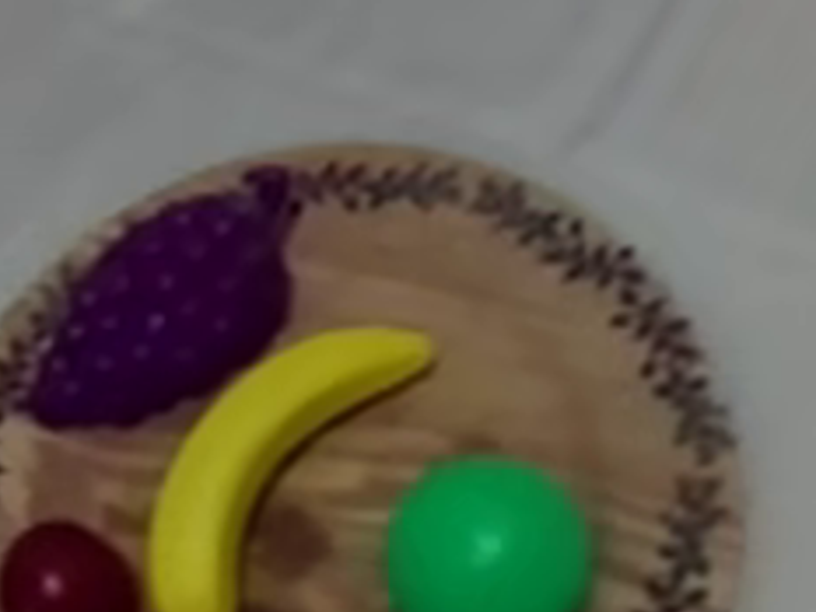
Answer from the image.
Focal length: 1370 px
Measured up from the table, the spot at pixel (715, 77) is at 0.0 cm.
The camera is 45.0 cm above the table.
